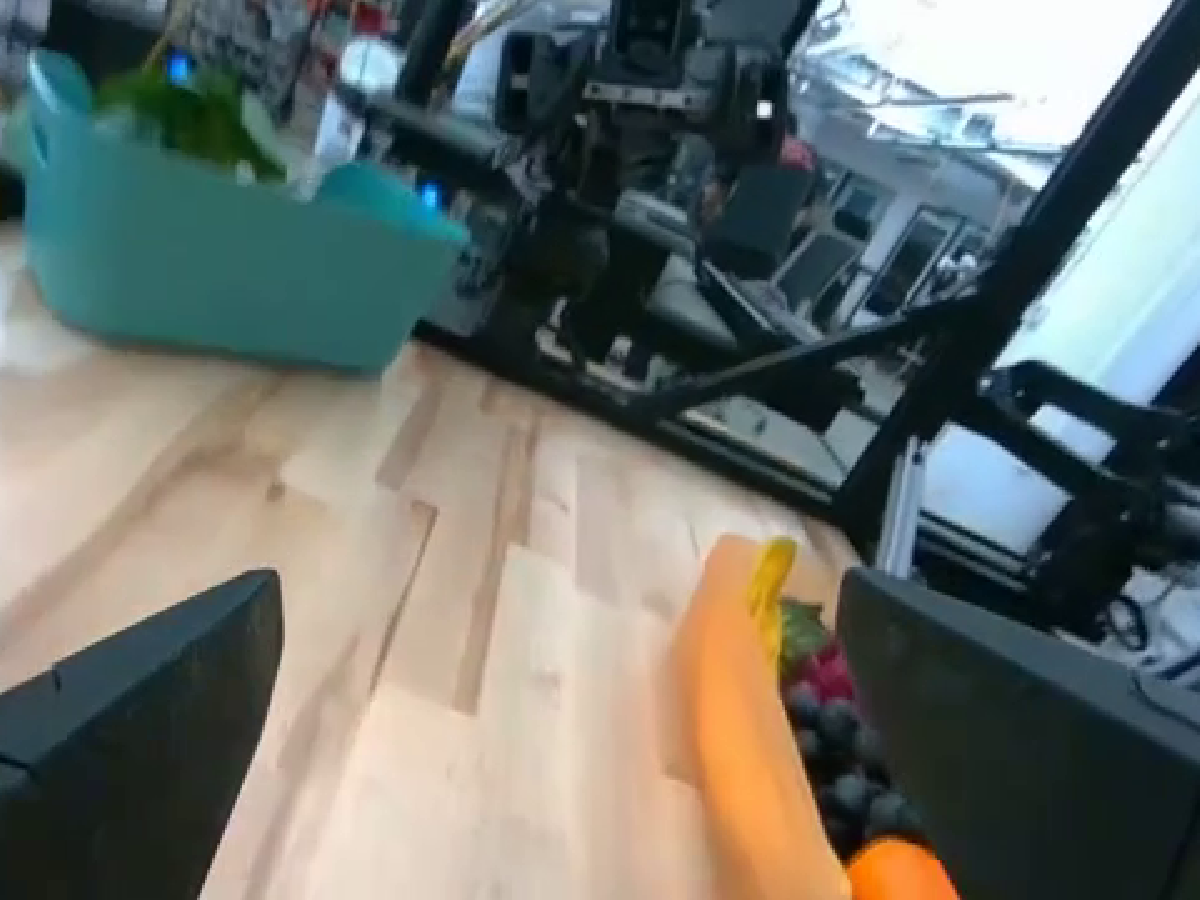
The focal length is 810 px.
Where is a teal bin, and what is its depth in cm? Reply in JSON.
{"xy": [183, 258], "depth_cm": 46.0}
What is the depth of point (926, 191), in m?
3.343
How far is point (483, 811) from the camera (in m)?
0.293
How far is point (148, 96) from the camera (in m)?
0.595
